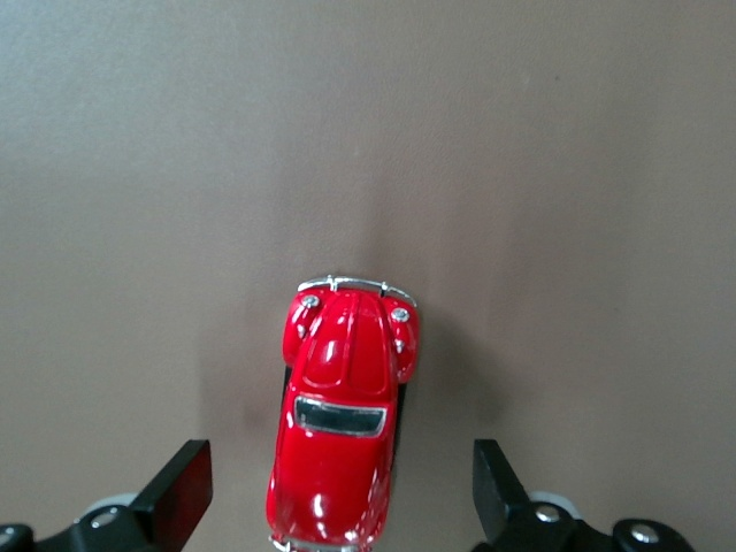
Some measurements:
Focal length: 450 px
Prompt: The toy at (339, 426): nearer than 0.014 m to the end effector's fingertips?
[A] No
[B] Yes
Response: A

